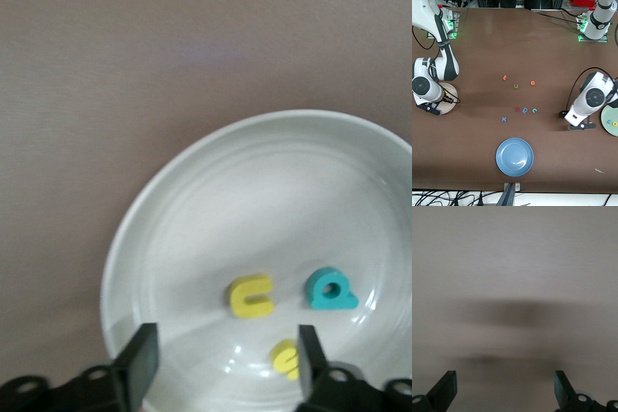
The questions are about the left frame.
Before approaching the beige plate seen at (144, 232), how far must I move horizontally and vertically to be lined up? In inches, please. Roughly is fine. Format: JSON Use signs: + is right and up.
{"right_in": -2, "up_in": 2}

